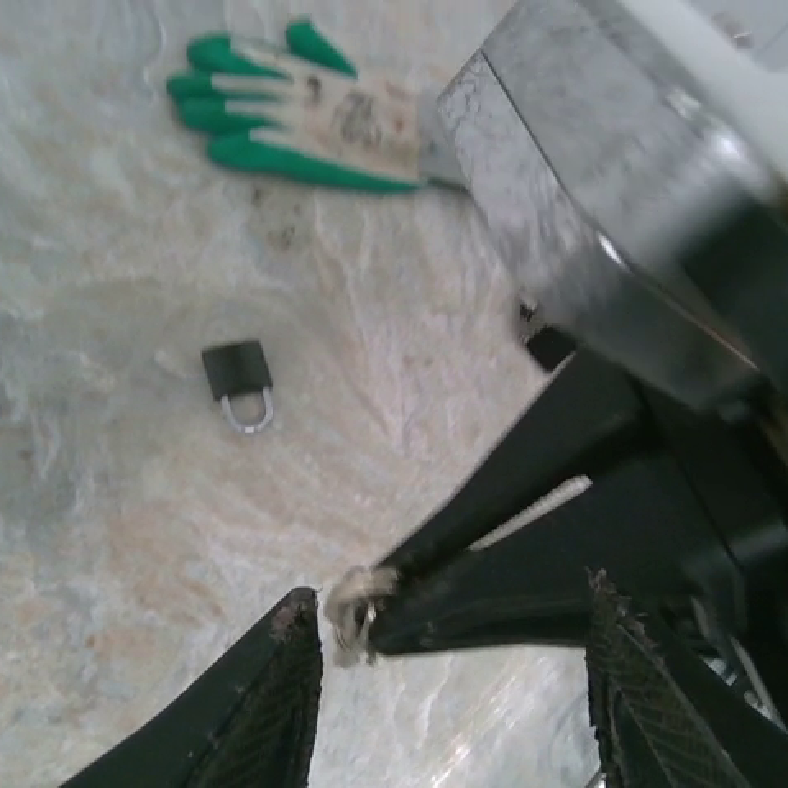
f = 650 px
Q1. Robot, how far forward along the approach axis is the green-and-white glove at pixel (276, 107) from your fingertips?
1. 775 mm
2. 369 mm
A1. 2

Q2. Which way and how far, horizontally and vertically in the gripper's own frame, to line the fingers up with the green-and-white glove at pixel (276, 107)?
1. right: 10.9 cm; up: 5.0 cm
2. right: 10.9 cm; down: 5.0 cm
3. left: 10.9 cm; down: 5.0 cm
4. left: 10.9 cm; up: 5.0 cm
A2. 4

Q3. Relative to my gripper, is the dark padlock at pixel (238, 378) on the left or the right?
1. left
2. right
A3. 1

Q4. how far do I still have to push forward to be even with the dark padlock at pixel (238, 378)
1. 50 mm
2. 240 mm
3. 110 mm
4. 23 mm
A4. 2

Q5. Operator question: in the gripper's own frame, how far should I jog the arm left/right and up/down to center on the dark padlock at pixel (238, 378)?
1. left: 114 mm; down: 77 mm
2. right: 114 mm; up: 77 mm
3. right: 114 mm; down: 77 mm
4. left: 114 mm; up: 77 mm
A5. 1

